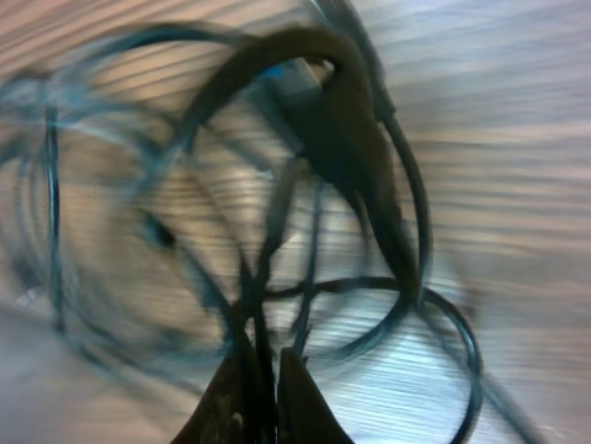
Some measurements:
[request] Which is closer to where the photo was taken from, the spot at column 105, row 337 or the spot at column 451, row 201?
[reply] the spot at column 451, row 201
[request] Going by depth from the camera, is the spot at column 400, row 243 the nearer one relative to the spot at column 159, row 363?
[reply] yes
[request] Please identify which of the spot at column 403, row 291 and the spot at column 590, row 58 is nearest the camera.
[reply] the spot at column 590, row 58
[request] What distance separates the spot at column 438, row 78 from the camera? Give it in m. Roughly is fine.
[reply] 0.17 m
